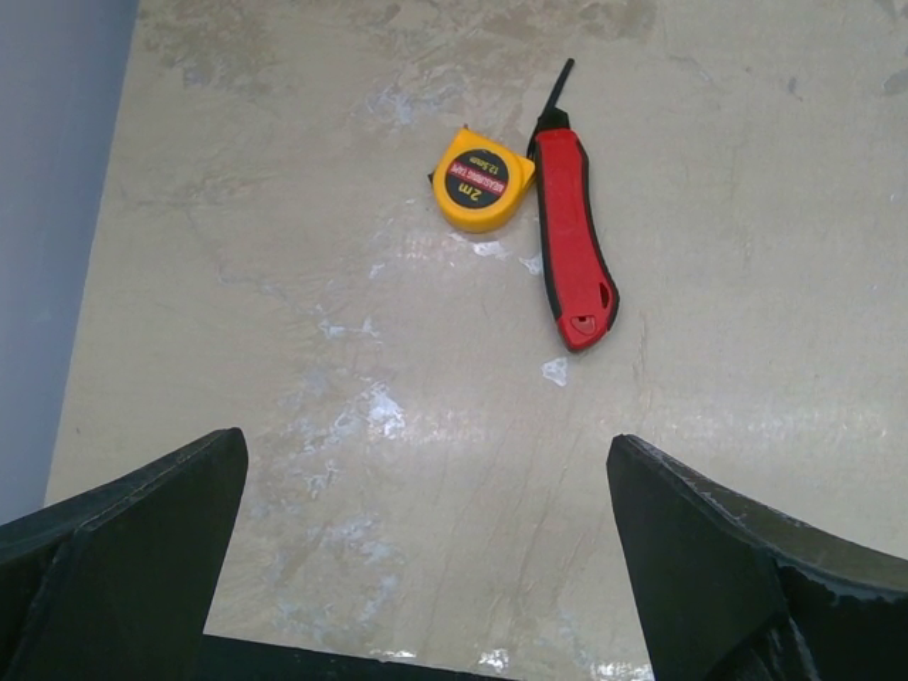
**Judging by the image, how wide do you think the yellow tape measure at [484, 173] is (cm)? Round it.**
6

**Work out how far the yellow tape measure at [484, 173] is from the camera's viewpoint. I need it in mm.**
383

